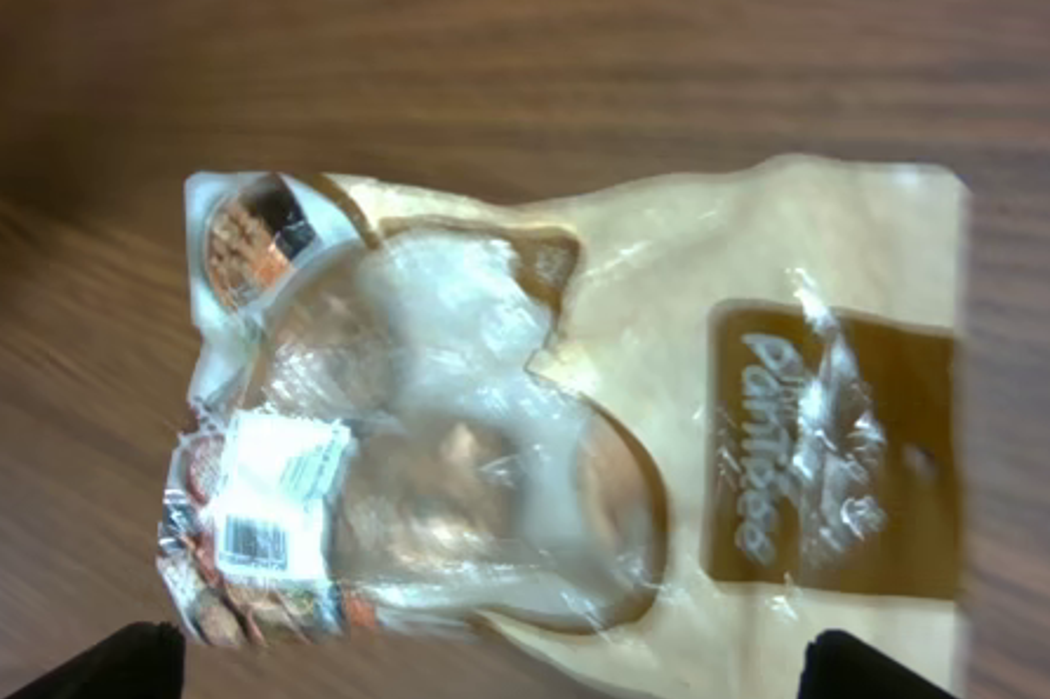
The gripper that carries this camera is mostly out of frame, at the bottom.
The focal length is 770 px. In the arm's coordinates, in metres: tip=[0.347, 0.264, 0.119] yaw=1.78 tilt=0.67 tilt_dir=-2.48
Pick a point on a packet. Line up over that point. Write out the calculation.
Packet: at (573, 427)
Going straight down, the gripper lands at: (644, 582)
Offset right in the image ≈ -0.019 m
Offset up in the image ≈ 0.044 m
Image right, in the arm's axes = (cos(yaw), sin(yaw)) = (cos(1.78), sin(1.78)) = (-0.208, 0.978)
Image up, in the arm's axes = (-sin(yaw), cos(yaw)) = (-0.978, -0.208)
Move = offset right × image right + offset up × image up = -0.019 × (-0.208, 0.978) + 0.044 × (-0.978, -0.208) = (-0.039, -0.028) m
New position = tip + move = (0.347, 0.264) + (-0.039, -0.028) = (0.308, 0.236) m
Distance to move = √((-0.039)² + (-0.028)²) = 0.048 m
Lined up before the move (within 0.02 m)? 0.048 ≥ 0.02, so no
